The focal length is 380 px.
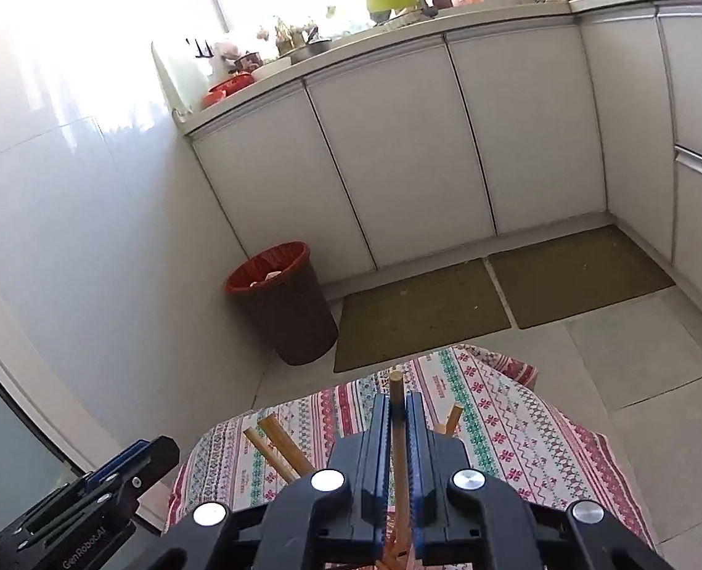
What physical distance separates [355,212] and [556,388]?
757 millimetres

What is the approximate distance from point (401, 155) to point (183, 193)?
0.63 meters

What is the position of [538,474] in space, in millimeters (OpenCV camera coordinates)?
(199, 204, 336)

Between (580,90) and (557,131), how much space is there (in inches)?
6.06

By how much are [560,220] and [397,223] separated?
53.7cm

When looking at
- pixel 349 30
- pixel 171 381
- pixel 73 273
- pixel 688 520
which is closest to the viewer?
pixel 688 520

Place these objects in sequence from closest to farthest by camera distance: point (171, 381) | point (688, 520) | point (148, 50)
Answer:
1. point (688, 520)
2. point (171, 381)
3. point (148, 50)

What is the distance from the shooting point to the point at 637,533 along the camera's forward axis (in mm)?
228

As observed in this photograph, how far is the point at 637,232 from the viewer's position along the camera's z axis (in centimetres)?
87.2

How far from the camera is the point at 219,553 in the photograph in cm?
5.7

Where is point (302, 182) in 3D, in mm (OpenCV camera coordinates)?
(-150, -309, 1111)

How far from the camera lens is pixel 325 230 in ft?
3.90

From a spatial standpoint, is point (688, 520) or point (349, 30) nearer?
point (688, 520)

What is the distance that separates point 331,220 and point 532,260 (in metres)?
0.64

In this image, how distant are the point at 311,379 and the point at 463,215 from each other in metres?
0.67

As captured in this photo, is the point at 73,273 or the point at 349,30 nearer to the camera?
the point at 73,273

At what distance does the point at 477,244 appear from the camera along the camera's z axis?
118.1cm

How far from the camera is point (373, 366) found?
0.99 m

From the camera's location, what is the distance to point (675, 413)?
0.50m

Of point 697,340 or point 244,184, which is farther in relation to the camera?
point 244,184

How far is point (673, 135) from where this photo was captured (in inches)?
21.69

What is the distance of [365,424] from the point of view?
489 millimetres

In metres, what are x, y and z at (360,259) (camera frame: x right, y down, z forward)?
(0.031, -0.084, 1.237)
